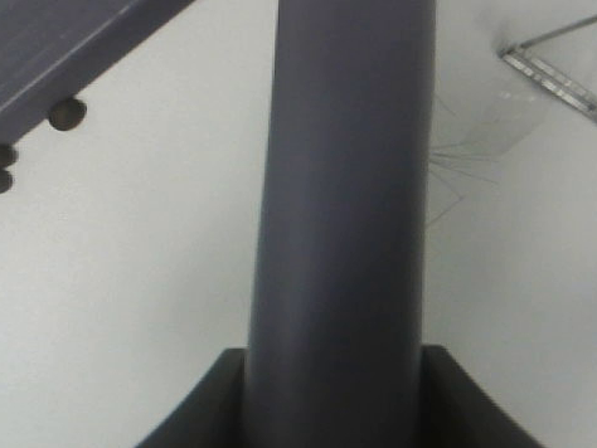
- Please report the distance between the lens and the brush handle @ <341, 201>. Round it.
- Depth: 4 in.
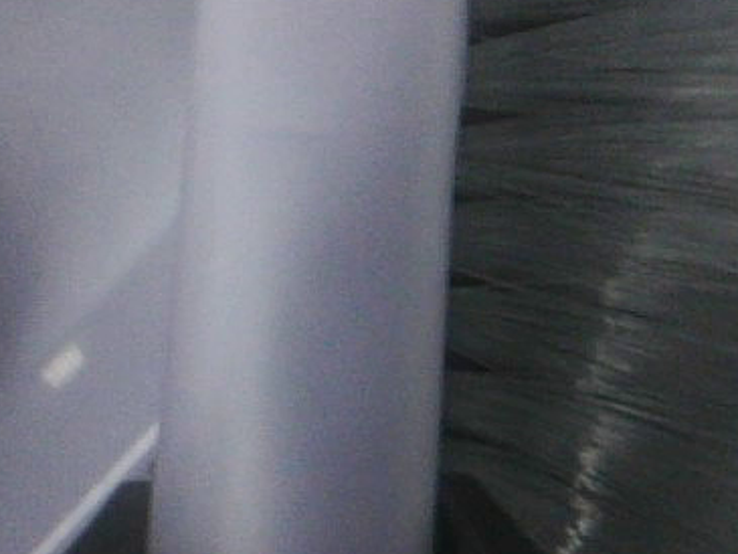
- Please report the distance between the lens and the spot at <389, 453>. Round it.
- Depth: 4 in.
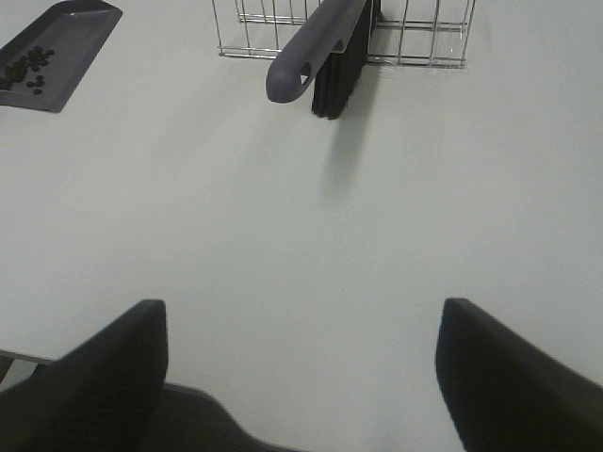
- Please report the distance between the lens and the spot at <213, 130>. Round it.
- Depth: 20 in.
